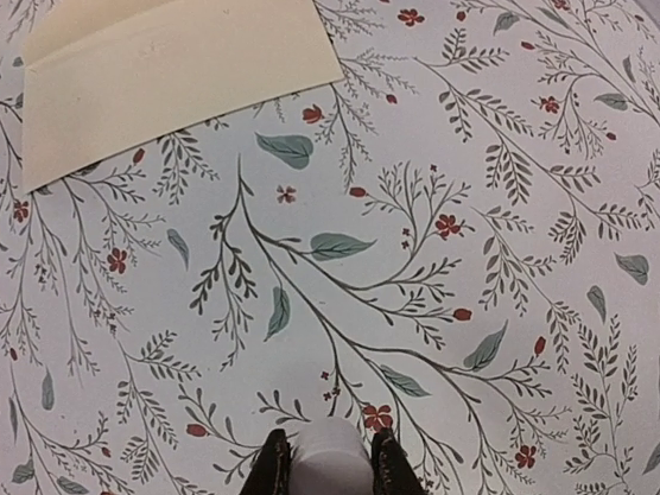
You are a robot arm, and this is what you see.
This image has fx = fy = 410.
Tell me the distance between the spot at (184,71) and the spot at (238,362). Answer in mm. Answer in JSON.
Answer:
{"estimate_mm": 176}
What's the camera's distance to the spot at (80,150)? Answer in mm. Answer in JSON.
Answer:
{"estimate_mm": 214}
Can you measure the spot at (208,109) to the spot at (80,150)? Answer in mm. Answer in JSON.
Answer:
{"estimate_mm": 87}
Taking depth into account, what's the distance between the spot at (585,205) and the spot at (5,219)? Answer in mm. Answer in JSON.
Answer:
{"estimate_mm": 372}
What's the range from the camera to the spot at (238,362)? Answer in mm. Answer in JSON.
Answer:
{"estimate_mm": 196}
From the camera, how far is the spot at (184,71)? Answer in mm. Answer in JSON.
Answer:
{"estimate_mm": 225}
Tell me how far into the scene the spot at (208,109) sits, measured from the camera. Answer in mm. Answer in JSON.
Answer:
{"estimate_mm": 220}
